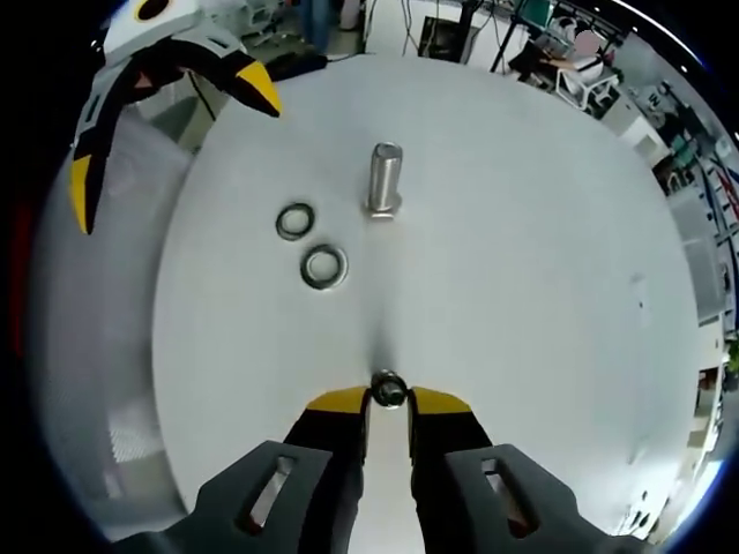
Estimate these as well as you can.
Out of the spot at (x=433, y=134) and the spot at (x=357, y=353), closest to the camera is the spot at (x=357, y=353).
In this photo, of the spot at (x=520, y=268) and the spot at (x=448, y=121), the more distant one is the spot at (x=448, y=121).
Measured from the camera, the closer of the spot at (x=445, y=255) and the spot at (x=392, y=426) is the spot at (x=392, y=426).
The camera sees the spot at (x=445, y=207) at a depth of 20.2 centimetres.
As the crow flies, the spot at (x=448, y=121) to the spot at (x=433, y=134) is 4.0 centimetres.
